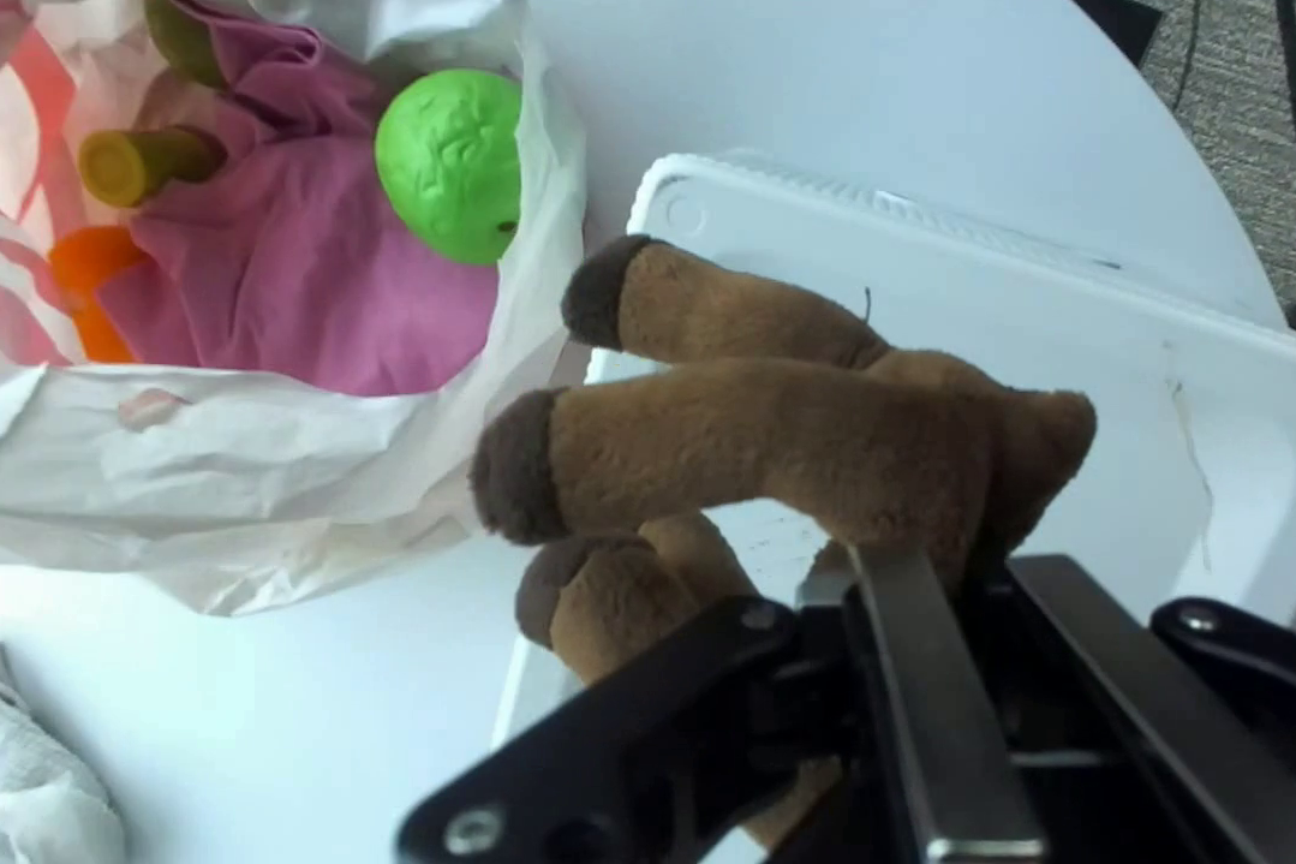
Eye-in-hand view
I want to know how far the yellow stub at [123, 166] is from the camera. (Unit: cm) Leave out the unit.
45.2
Is the yellow stub at [123, 166] small enough across to fit a 7.9 cm opening? (Y/N)
Y.
